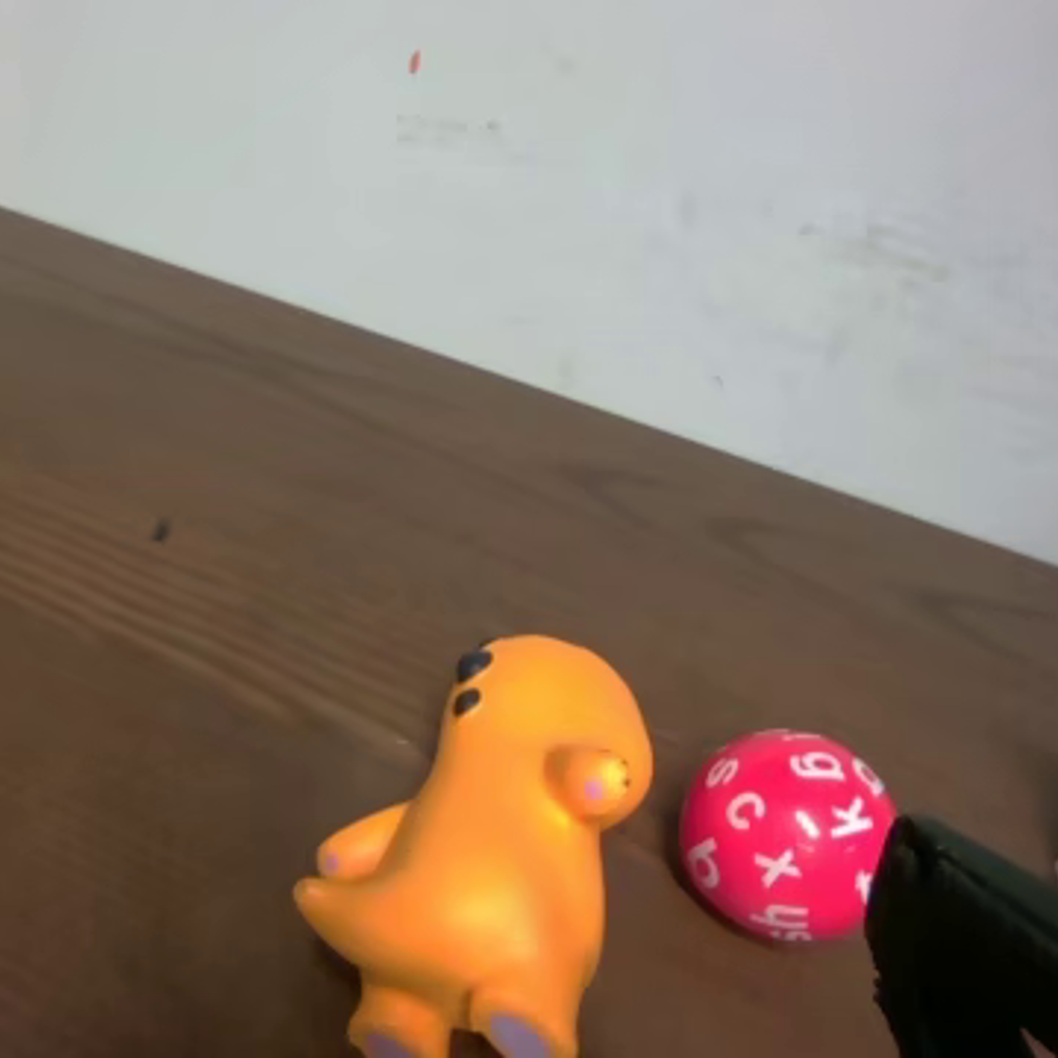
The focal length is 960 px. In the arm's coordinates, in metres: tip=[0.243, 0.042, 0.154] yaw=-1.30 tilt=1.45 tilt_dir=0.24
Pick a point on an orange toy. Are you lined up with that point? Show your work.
Orange toy: pixel (459, 894)
Spot straight below the gripper: below the image
Gap right in the image ≈ 0.039 m
Gap up in the image ≈ 0.078 m
Image right, in the arm's axes = (cos(yaw), sin(yaw)) = (cos(-1.30), sin(-1.30)) = (0.267, -0.964)
Image up, in the arm's axes = (-sin(yaw), cos(yaw)) = (0.964, 0.267)
Move = gap right × image right + gap up × image up = 0.039 × (0.267, -0.964) + 0.078 × (0.964, 0.267) = (0.086, -0.017) m
New position = tip + move = (0.243, 0.042) + (0.086, -0.017) = (0.329, 0.025) m
Length of the move = √(0.086² + (-0.017)²) = 0.088 m
Lined up (within 0.02 m)? 0.088 ≥ 0.02, so no
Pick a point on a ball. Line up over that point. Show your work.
Ball: pixel (786, 824)
Spot straight below the gripper: below the image
Gap right in the image ≈ 0.144 m
Gap up in the image ≈ 0.126 m
Image right, in the arm's axes = (cos(yaw), sin(yaw)) = (cos(-1.30), sin(-1.30)) = (0.267, -0.964)
Image up, in the arm's axes = (-sin(yaw), cos(yaw)) = (0.964, 0.267)
Move = gap right × image right + gap up × image up = 0.144 × (0.267, -0.964) + 0.126 × (0.964, 0.267) = (0.160, -0.105) m
New position = tip + move = (0.243, 0.042) + (0.160, -0.105) = (0.403, -0.063) m
Length of the move = √(0.160² + (-0.105)²) = 0.191 m
Already lined up (within 0.02 m)? 0.191 ≥ 0.02, so no
